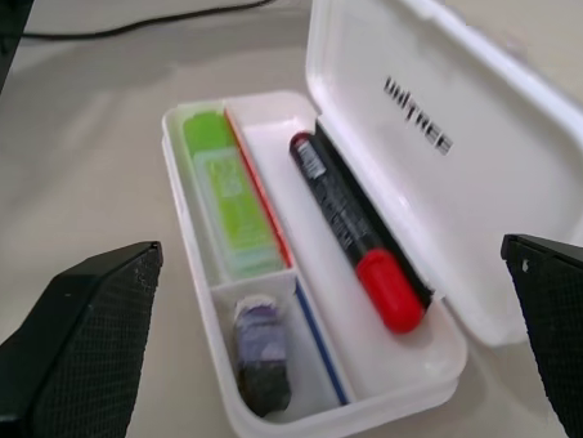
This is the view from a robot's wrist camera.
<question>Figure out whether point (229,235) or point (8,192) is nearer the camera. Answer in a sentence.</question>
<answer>Point (229,235) is closer to the camera.</answer>
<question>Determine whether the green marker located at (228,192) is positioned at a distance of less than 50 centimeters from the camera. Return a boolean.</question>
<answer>true</answer>
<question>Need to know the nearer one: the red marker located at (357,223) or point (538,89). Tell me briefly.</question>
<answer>Should be point (538,89).</answer>
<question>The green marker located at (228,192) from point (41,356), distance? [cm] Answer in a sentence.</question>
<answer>It's about 16.7 centimeters.</answer>
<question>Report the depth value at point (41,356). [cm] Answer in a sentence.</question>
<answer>That's 6.0 centimeters.</answer>
